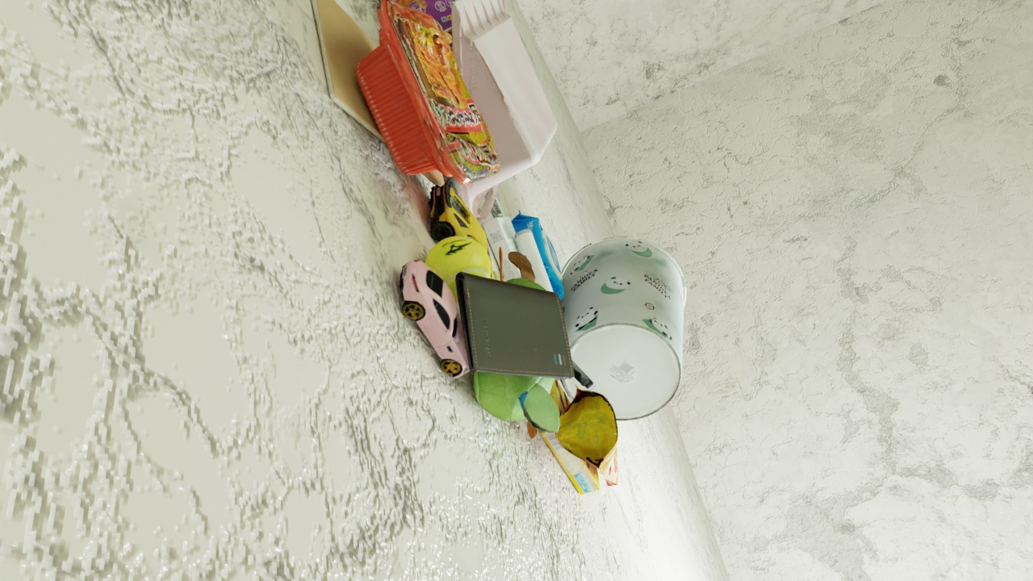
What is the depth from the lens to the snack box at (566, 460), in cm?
98.1
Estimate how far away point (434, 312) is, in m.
0.653
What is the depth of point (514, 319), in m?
0.689
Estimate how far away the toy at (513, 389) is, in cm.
80.4
